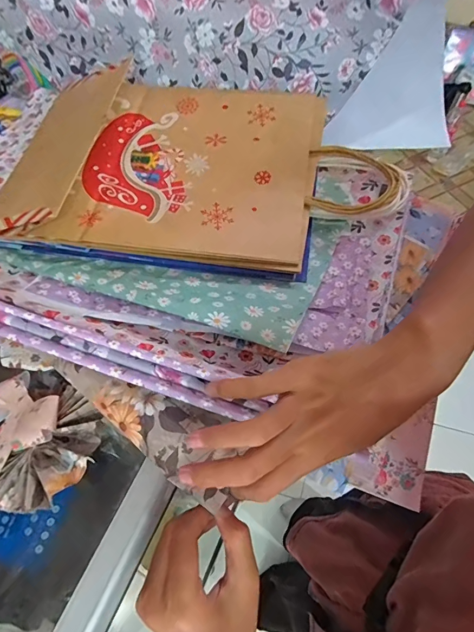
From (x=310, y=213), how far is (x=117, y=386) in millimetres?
254

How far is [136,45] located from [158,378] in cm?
44.6

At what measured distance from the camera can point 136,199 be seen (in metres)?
0.406

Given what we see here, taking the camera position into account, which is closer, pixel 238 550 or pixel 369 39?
pixel 238 550

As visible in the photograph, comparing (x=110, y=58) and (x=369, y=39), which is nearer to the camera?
(x=369, y=39)

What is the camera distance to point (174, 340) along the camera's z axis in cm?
34.0

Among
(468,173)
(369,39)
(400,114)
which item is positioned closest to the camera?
(369,39)

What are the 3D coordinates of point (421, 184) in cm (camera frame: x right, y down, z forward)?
(99.0, -69.2, 201.1)

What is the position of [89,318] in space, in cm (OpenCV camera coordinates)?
(-13.1, 0.4, 33.9)

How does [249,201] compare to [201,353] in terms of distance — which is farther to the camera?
[249,201]

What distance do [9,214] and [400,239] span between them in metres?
0.398

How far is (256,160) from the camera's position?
42.8 centimetres

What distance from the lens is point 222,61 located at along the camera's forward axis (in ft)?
1.577

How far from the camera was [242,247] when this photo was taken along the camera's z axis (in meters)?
0.359

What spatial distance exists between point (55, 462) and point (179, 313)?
17.1 centimetres

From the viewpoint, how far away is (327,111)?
477 millimetres

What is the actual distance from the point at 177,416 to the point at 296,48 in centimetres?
43.4

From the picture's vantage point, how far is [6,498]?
0.298 m

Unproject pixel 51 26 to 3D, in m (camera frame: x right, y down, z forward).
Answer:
(-0.234, -0.364, 0.506)

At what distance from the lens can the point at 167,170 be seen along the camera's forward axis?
1.399 feet

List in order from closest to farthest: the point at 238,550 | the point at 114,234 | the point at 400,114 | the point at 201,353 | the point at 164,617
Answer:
the point at 164,617
the point at 238,550
the point at 201,353
the point at 114,234
the point at 400,114

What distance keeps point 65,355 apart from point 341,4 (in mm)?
489

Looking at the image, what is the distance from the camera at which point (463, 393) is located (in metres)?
0.648
